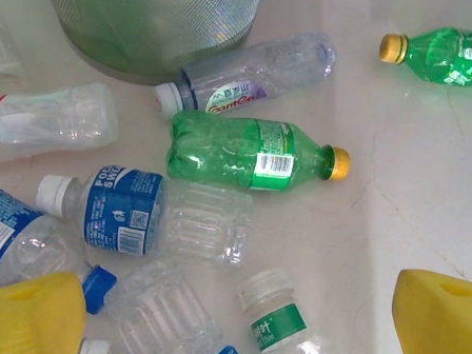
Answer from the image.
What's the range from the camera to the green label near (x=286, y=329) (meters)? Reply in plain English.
The range from the camera to the green label near (x=286, y=329) is 0.28 meters.
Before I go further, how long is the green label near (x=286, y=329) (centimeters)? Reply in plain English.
The span of the green label near (x=286, y=329) along its longest direction is 3 centimeters.
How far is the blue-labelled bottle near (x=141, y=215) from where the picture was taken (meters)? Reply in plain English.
The distance from the camera to the blue-labelled bottle near (x=141, y=215) is 0.29 meters.
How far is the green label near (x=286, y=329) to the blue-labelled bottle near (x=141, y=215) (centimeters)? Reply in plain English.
The straight-line distance between the green label near (x=286, y=329) and the blue-labelled bottle near (x=141, y=215) is 13 centimeters.
